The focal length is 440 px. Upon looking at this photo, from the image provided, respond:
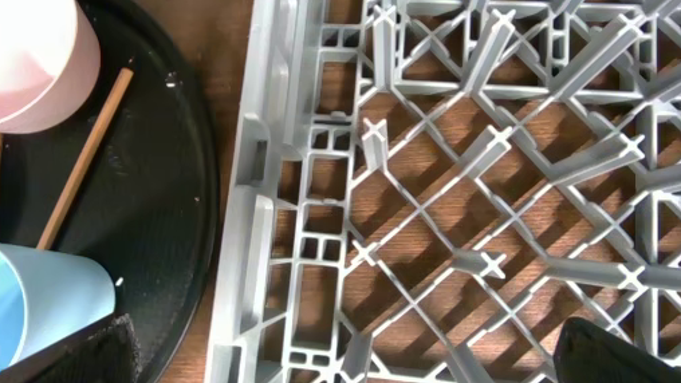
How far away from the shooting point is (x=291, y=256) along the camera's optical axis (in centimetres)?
27.5

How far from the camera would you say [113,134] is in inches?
11.96

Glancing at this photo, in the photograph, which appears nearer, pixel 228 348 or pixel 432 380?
pixel 228 348

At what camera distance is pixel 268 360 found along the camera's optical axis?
26.4cm

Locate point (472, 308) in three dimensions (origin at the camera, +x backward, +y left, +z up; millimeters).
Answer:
(-265, -80, -71)

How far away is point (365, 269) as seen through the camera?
0.274 meters

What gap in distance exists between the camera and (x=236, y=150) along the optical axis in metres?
0.186

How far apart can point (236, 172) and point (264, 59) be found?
5.3 cm

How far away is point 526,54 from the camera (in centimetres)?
26.1

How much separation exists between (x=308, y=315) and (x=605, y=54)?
0.217 m

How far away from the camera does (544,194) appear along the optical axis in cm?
26.8

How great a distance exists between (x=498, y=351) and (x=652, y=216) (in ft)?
0.383

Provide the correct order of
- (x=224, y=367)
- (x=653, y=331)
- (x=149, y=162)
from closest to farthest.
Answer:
(x=224, y=367)
(x=653, y=331)
(x=149, y=162)

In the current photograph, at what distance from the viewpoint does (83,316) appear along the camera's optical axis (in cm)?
25.0

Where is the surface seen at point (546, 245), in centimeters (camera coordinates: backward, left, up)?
(-26.5, -12.5, -3.3)

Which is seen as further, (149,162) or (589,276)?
(149,162)

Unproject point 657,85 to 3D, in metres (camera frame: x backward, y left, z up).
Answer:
(-0.243, -0.180, 0.061)

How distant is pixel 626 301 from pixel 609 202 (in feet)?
0.194

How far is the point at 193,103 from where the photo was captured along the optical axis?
29.2 centimetres

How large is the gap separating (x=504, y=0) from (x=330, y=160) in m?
0.148

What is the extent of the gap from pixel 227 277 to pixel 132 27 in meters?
0.222

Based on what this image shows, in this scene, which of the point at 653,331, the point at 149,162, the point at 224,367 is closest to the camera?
the point at 224,367
